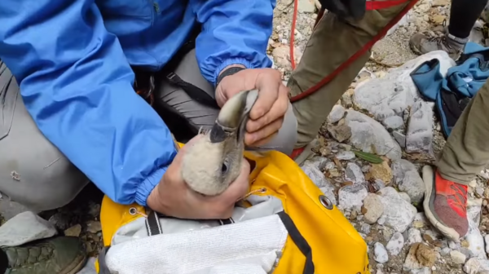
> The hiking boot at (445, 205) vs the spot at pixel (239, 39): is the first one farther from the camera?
Yes
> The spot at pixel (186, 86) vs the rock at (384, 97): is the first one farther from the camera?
No
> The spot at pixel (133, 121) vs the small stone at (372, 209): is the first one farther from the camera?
No
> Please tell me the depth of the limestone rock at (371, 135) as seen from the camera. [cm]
The depth is 223.4cm.
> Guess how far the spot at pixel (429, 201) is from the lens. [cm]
The depth is 209.5cm.
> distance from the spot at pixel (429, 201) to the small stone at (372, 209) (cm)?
roughly 17.2cm
